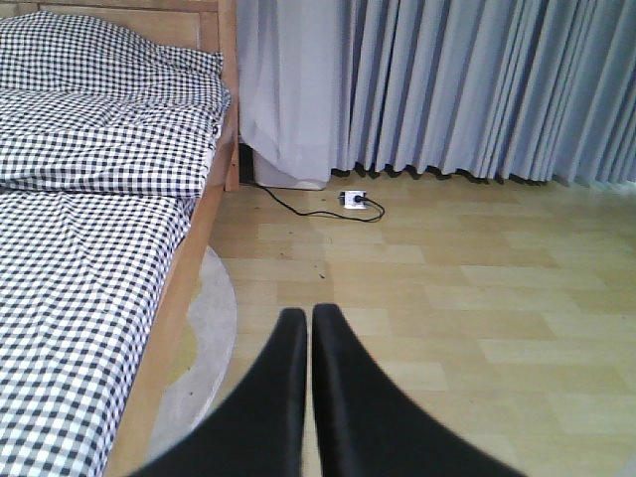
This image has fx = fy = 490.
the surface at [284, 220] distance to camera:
80in
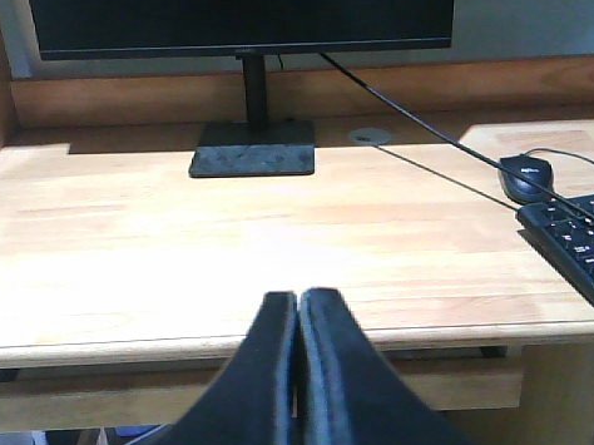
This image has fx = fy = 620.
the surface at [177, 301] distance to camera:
24in
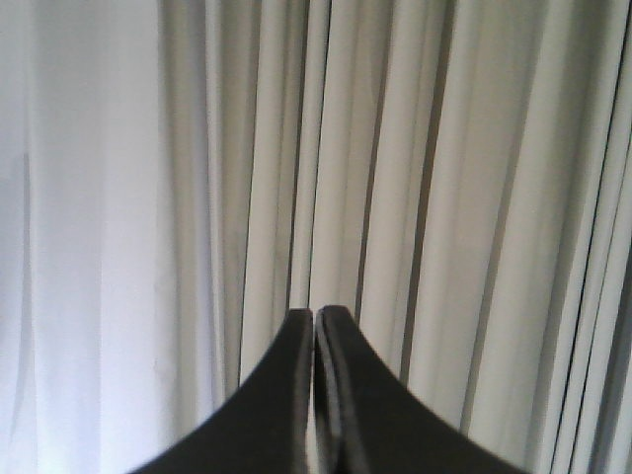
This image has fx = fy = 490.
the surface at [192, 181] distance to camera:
36in
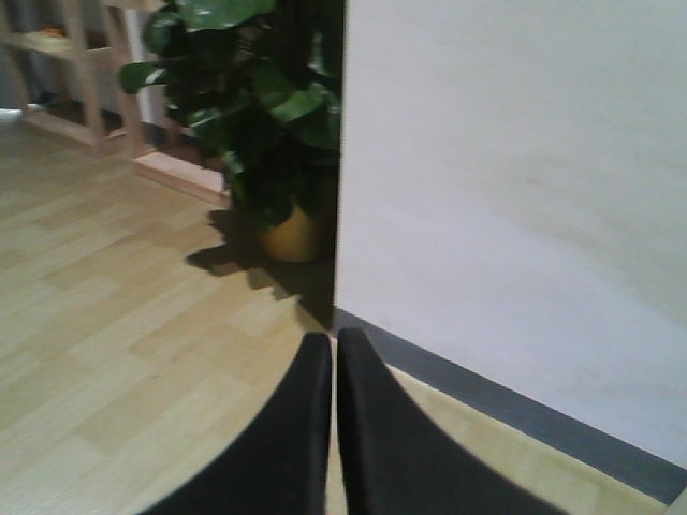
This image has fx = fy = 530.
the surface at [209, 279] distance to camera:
70in
